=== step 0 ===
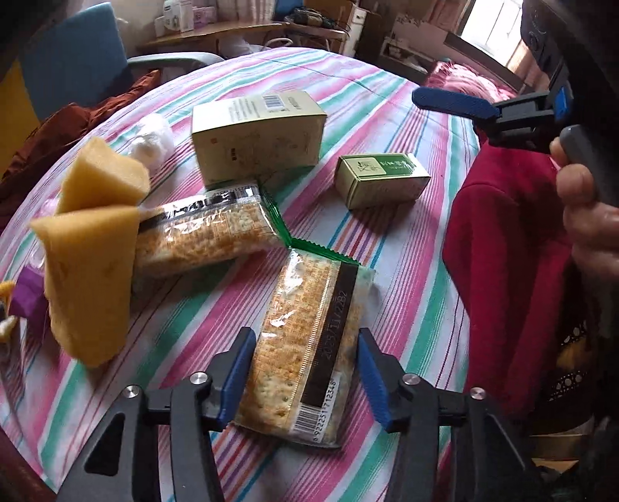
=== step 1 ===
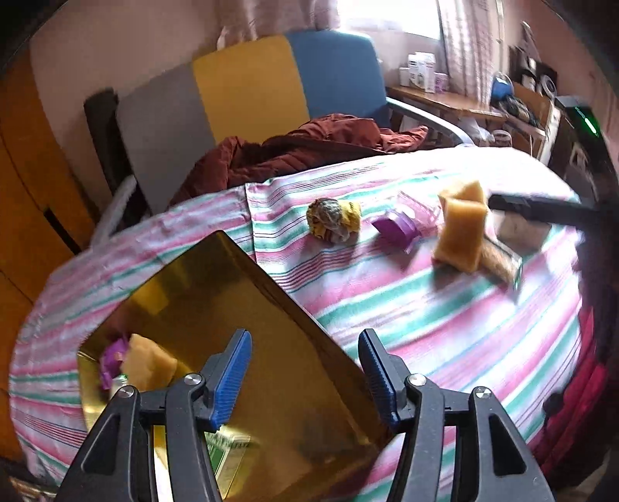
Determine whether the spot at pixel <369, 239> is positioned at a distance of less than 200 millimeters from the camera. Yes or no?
no
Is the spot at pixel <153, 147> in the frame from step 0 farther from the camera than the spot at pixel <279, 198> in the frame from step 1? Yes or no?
no
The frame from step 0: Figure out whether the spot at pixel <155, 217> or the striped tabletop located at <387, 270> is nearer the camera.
the spot at pixel <155, 217>
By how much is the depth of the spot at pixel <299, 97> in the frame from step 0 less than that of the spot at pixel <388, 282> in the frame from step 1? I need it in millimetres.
88 millimeters
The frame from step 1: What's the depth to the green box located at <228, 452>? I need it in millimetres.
about 131 millimeters
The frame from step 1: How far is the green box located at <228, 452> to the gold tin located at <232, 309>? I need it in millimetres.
about 158 millimeters
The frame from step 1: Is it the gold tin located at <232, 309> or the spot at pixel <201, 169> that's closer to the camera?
the gold tin located at <232, 309>
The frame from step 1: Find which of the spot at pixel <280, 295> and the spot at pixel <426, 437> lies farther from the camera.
the spot at pixel <280, 295>
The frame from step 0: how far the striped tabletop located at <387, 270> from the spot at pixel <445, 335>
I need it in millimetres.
about 63 millimeters
